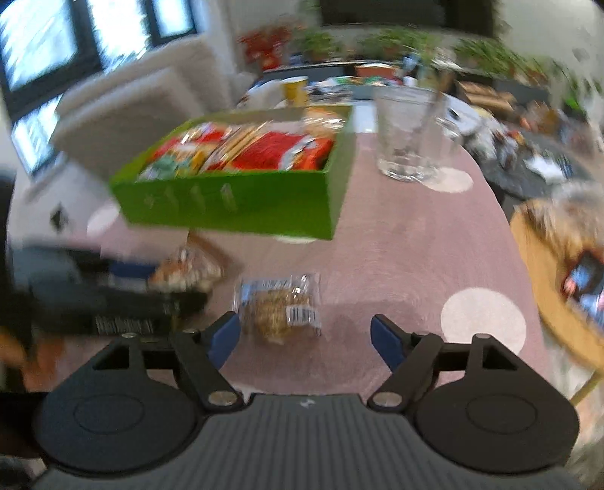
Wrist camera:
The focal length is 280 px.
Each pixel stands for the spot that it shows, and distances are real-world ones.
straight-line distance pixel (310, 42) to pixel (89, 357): 2535mm
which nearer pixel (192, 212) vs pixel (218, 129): pixel (192, 212)
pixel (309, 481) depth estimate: 34mm
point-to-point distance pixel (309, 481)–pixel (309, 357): 147mm
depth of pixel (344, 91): 1001mm
